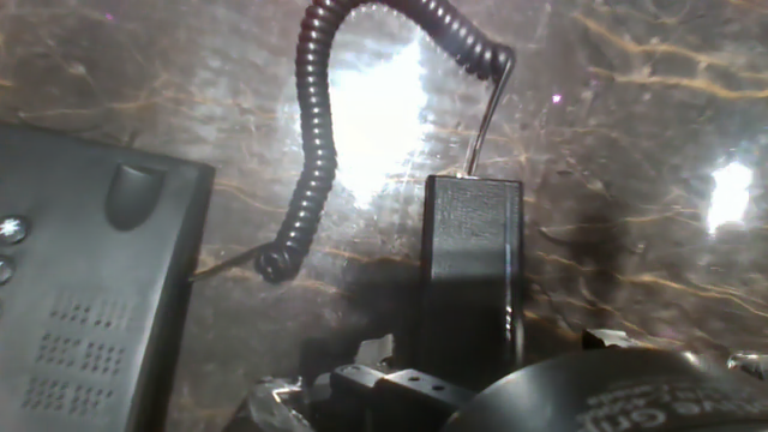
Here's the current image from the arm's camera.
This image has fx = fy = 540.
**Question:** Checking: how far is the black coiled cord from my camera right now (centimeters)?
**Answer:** 24.0

